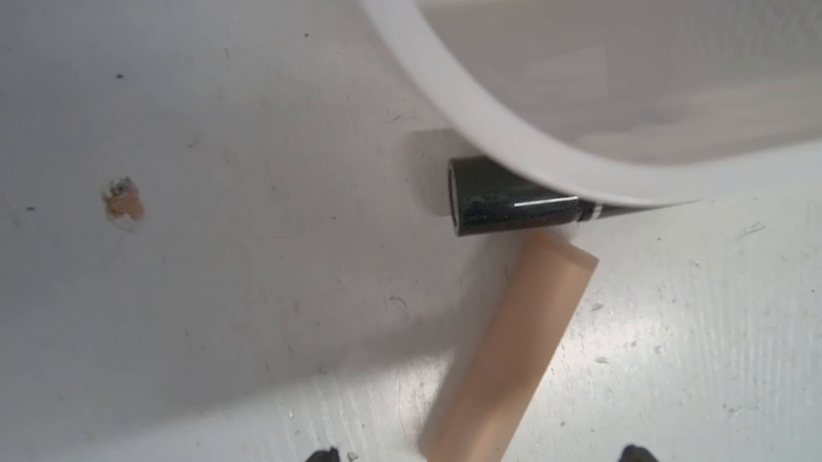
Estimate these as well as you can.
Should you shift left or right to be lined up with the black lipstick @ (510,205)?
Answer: right
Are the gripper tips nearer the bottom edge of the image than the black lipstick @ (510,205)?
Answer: yes
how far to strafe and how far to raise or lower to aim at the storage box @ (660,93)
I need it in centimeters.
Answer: 6.4 centimetres right / 6.6 centimetres up
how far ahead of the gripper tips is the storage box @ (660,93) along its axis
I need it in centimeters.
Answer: 7.3 centimetres
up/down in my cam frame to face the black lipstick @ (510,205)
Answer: up
